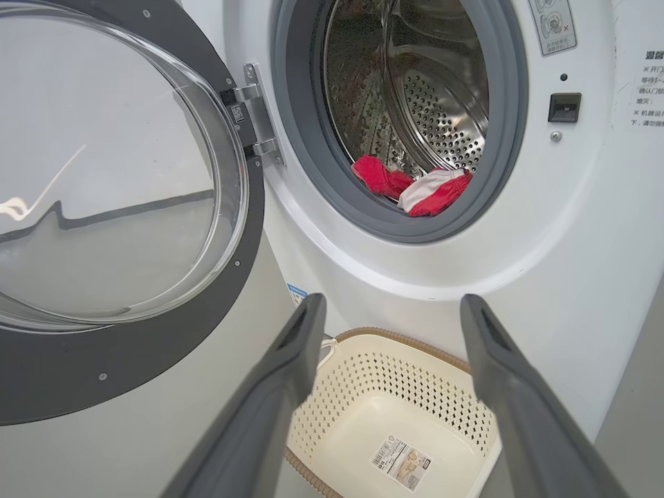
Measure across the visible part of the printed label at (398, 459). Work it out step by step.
Actual span ≈ 7.8 cm
Endpoints: (380, 447), (423, 476)
Span in pixels = √((423 − 380)² + (476 − 447)²) = 52 px
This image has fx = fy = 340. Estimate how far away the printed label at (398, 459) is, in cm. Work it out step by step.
Depth = focal length × actual span / span in pixels = 340 × 7.8 / 52 = 51.0 cm
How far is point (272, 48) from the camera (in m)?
0.417
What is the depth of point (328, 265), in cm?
56.5
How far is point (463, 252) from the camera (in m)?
0.405
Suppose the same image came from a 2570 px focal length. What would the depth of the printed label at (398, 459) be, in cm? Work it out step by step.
Depth = focal length × actual span / span in pixels = 2570 × 7.8 / 52 = 385.5 cm
